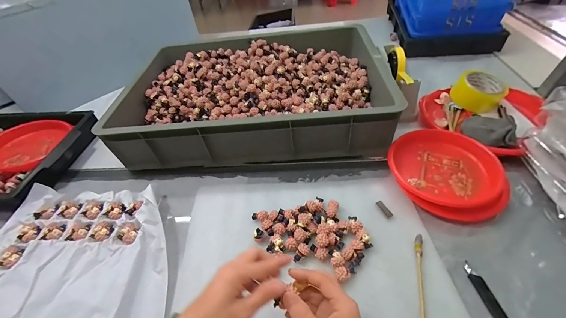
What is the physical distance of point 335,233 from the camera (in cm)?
42.0

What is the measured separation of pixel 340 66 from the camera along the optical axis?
2.347ft

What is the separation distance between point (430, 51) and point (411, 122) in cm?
34.3

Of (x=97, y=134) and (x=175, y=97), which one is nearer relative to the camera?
(x=97, y=134)

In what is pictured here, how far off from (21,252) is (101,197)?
0.470 ft

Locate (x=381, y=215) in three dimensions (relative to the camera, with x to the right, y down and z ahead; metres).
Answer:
(0.171, 0.097, 0.443)

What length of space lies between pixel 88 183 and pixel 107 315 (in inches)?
12.91

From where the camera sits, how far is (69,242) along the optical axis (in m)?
0.444

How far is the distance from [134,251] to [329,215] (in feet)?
1.086

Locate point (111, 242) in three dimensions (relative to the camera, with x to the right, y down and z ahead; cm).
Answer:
(-29.7, 14.4, 44.3)

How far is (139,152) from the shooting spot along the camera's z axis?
1.800 ft

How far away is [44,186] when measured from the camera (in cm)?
52.7

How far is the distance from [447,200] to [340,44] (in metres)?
0.539

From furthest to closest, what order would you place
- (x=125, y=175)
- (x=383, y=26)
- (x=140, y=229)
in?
(x=383, y=26)
(x=125, y=175)
(x=140, y=229)

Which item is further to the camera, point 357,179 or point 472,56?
point 472,56

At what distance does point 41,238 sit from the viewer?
459mm

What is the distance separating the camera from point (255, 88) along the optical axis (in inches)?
24.97

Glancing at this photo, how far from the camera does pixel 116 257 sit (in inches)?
16.54

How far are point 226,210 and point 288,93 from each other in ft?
1.097

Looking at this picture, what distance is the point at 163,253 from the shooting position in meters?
0.426

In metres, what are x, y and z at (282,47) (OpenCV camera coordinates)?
(-0.002, -0.331, 0.760)

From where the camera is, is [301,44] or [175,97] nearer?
[175,97]

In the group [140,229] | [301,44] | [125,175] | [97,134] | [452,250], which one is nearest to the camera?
[452,250]
